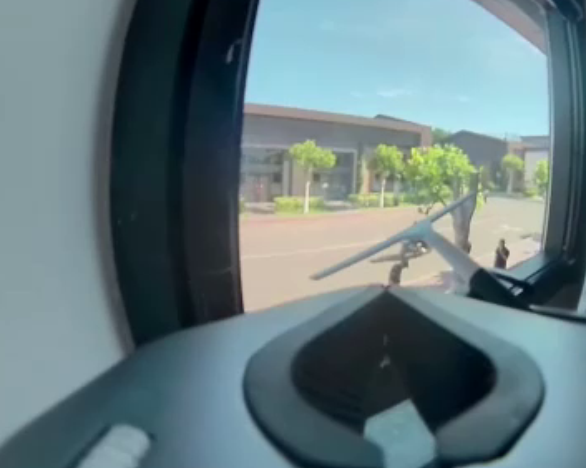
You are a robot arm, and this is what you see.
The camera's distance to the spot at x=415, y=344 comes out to 87 mm.
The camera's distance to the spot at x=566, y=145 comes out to 358 mm.
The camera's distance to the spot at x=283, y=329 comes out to 84 mm.
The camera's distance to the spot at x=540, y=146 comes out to 435 mm.
